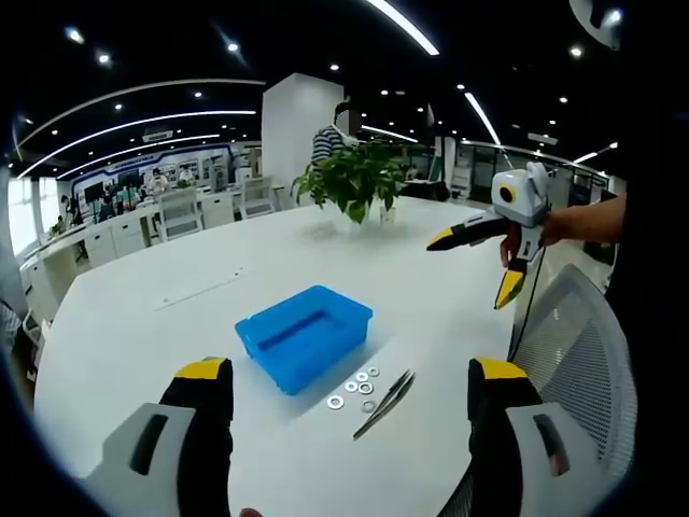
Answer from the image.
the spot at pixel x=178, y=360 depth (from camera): 25.5 centimeters
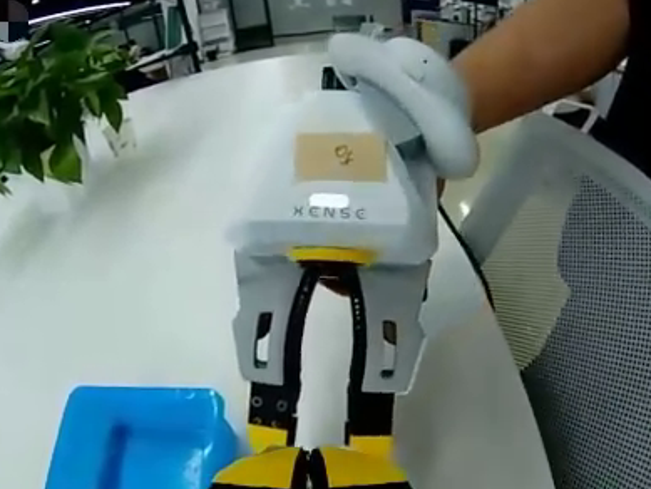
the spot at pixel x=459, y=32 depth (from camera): 433.1 centimeters
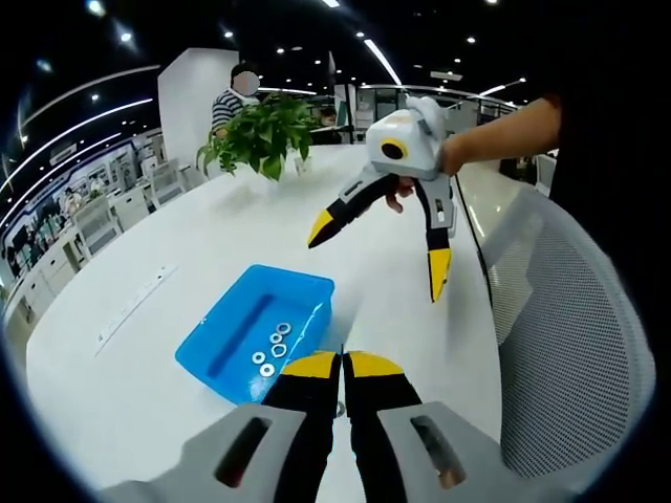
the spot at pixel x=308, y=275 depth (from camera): 26.6 centimeters
